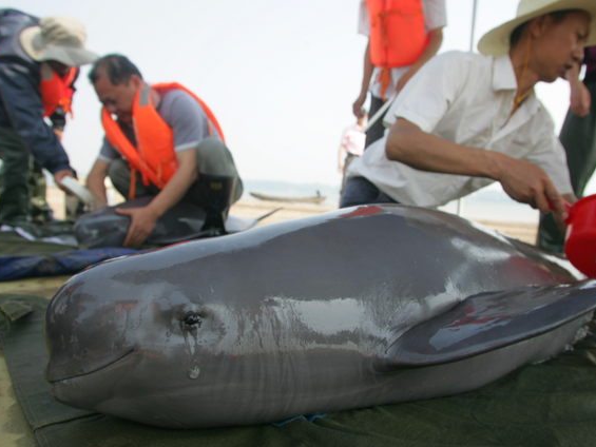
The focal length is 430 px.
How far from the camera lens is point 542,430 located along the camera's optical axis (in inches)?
46.4

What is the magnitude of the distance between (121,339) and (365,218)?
0.90m

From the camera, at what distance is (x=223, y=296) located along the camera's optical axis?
1.16m

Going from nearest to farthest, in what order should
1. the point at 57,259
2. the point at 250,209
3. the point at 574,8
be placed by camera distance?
the point at 574,8 < the point at 57,259 < the point at 250,209

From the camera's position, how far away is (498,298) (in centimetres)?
143

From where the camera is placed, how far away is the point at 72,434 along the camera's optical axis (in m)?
1.15

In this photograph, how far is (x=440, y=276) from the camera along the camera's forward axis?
146 cm

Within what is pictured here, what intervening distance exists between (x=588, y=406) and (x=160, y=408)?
126 centimetres

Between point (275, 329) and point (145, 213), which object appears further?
point (145, 213)

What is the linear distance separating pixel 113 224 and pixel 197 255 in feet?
10.1

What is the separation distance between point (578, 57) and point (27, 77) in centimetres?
555

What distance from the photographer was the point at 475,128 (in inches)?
107

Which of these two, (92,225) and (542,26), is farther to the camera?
(92,225)

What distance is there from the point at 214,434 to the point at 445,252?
97 cm

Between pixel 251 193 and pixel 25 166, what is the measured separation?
49.1 feet

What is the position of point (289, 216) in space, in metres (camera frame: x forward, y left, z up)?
(8.98, 0.17, 0.14)

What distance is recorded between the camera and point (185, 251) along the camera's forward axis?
125 centimetres

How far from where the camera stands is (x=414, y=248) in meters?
1.50

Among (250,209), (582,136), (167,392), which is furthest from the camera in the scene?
(250,209)

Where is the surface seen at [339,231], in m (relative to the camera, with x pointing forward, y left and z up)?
(1.47, -0.14, -0.03)

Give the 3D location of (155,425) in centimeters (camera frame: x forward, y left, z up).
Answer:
(116, 38, -54)

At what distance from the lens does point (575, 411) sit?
1297 mm

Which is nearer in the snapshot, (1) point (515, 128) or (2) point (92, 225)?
(1) point (515, 128)
